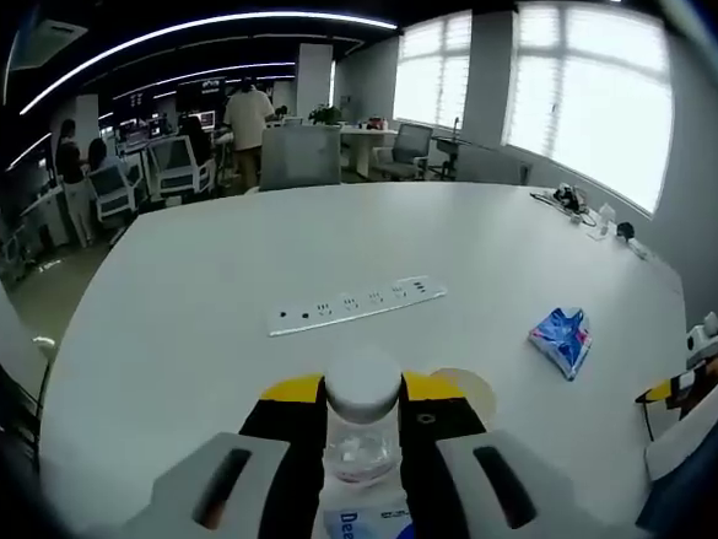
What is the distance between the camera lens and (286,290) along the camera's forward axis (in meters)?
0.41

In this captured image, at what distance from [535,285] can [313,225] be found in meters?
0.53

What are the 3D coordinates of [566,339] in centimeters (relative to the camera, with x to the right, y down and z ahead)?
(32.3, 11.3, 29.8)

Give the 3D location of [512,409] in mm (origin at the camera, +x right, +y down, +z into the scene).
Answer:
(188, 175, 245)

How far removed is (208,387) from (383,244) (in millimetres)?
428

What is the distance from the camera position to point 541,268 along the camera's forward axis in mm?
518

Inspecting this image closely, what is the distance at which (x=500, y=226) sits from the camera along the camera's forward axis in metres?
0.69

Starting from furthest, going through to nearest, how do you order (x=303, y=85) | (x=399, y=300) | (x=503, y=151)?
1. (x=303, y=85)
2. (x=503, y=151)
3. (x=399, y=300)

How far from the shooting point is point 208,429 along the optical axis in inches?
8.19

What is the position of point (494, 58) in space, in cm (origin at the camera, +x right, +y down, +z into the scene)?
(146.5, -228.1, 181.0)

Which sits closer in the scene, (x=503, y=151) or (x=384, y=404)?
(x=384, y=404)

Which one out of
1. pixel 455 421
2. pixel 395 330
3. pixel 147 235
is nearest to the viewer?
pixel 455 421

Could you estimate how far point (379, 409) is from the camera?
0.10 metres

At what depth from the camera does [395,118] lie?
3984 mm

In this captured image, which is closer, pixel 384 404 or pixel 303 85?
pixel 384 404

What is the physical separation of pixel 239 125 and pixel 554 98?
3011mm

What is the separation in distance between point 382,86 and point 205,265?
16.632 feet

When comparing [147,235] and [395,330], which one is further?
[147,235]

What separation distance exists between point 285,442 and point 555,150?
269.2 cm

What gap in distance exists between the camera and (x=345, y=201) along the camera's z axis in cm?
75.0

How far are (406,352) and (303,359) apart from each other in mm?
133

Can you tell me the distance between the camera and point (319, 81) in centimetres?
460.7

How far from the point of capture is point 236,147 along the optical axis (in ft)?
7.18
